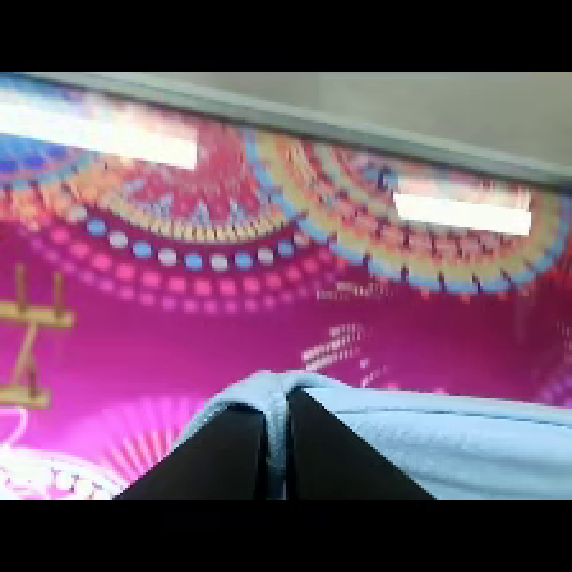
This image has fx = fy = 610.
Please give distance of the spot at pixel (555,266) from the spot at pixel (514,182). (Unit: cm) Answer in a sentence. A string stretched from the spot at pixel (555,266) to the spot at pixel (514,182) would measure 19.0cm.
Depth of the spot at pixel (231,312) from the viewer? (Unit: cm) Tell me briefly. The spot at pixel (231,312) is at a depth of 77.8cm.
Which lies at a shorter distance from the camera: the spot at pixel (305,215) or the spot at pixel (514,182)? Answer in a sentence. Between the spot at pixel (305,215) and the spot at pixel (514,182), the one closer to the camera is the spot at pixel (305,215).
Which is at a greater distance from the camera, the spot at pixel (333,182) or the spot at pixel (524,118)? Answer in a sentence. Comparing the spot at pixel (524,118) and the spot at pixel (333,182), the more distant object is the spot at pixel (524,118).
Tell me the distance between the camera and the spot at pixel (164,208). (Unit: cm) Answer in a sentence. The spot at pixel (164,208) lies at roughly 85.7cm from the camera.
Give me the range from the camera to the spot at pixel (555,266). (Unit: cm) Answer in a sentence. Along the camera's viewing axis, the spot at pixel (555,266) is 97.7cm out.
